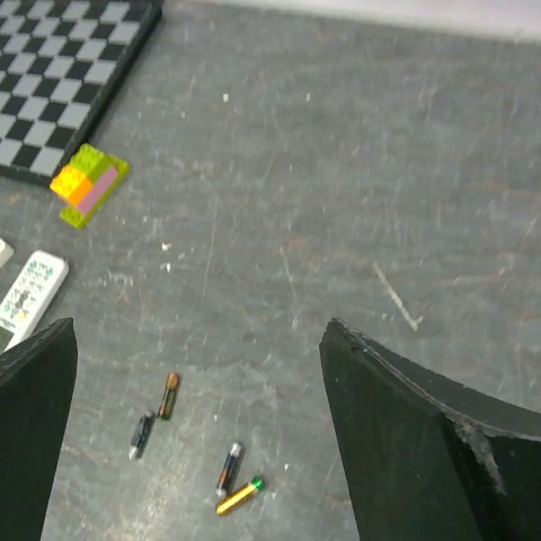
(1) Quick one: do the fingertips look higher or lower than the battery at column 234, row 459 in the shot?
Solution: Higher
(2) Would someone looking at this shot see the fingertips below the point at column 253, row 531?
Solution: No
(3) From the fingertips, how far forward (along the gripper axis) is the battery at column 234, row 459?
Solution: Approximately 2.1 inches
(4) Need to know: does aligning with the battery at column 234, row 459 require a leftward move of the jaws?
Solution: No
